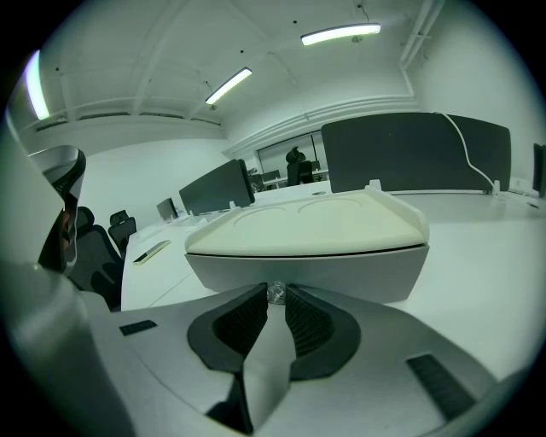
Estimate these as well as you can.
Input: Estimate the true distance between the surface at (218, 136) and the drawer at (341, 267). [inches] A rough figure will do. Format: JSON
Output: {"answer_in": 187}
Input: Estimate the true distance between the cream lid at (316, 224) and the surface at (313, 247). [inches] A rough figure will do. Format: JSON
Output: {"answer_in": 1}
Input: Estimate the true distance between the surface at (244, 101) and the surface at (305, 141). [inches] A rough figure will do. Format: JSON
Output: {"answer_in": 86}
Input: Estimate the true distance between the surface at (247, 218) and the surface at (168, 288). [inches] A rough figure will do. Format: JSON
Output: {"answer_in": 8}
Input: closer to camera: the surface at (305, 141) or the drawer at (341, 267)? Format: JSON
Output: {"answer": "drawer at (341, 267)"}
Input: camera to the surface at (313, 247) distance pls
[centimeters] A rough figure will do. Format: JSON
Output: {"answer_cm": 10}
